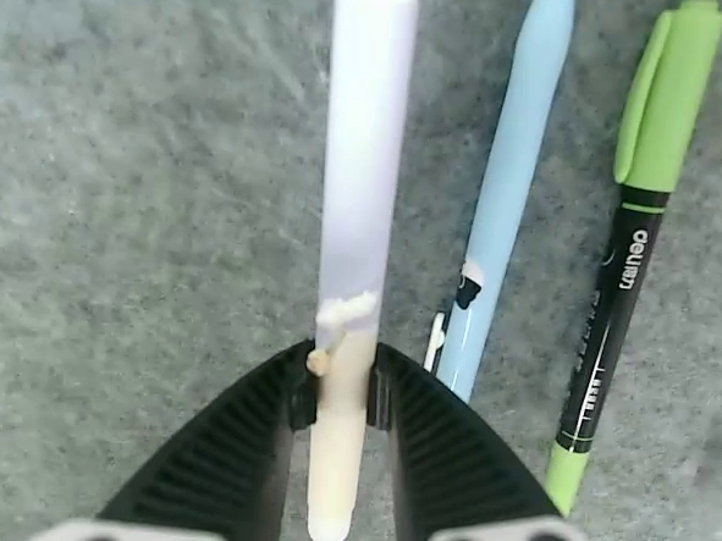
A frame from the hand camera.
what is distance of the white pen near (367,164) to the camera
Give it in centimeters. Approximately 10.2 cm
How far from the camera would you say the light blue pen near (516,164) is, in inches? Approximately 5.2 in
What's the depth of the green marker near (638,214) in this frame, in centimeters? Approximately 13.2 cm
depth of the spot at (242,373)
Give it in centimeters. Approximately 16.1 cm
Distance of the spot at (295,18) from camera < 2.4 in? No
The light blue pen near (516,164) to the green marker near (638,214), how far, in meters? Approximately 0.032 m
